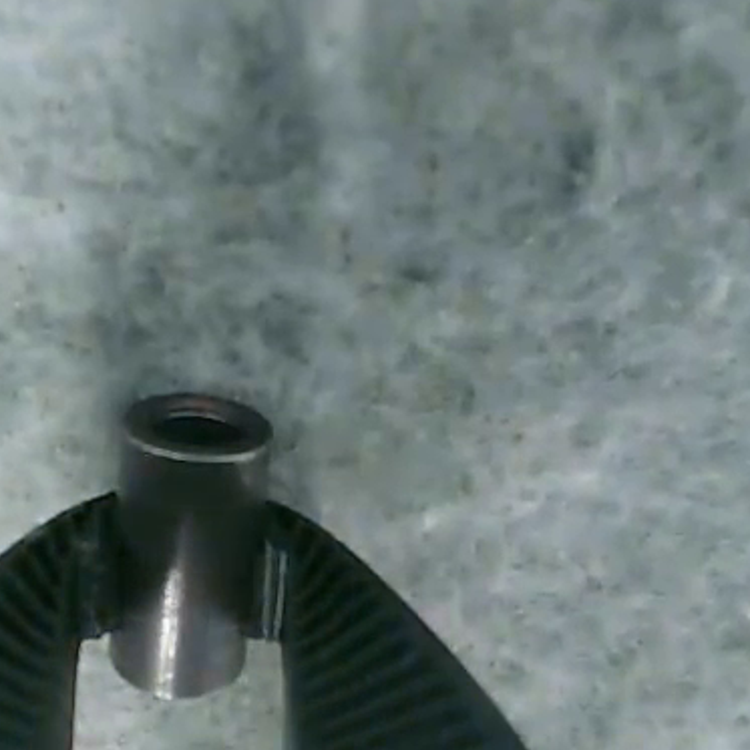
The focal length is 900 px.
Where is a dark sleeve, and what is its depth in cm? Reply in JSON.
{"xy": [192, 471], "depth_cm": 10.5}
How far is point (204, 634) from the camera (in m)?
0.114
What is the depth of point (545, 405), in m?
0.120
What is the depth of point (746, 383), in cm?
11.8
